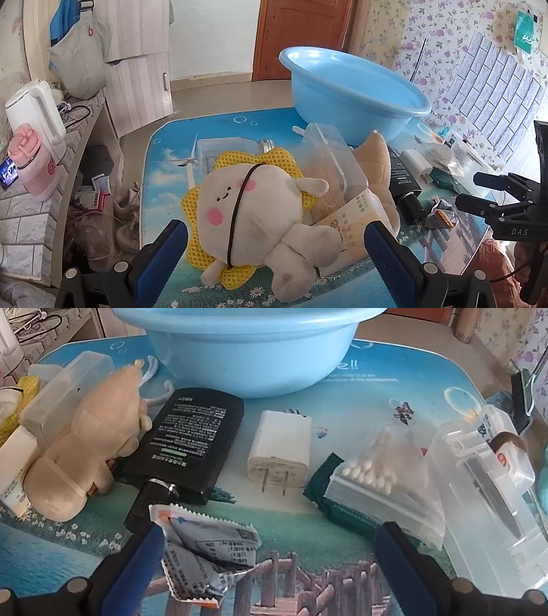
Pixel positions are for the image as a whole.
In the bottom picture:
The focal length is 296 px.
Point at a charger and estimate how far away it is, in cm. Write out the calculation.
Pixel: (280, 447)
Opposite edges: (275, 485), (285, 412)
Size in the image = √((285 − 275)² + (485 − 412)²) = 74 px
Physical size ≈ 5.0 cm
Depth = focal length × physical size ÷ size in the image = 296 × 5.0 ÷ 74 = 20.0 cm
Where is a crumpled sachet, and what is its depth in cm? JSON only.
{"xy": [208, 551], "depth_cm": 13.6}
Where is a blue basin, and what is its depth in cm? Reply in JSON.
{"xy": [251, 320], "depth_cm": 15.3}
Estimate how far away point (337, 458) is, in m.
0.205
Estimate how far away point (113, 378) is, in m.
0.172
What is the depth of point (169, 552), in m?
0.132
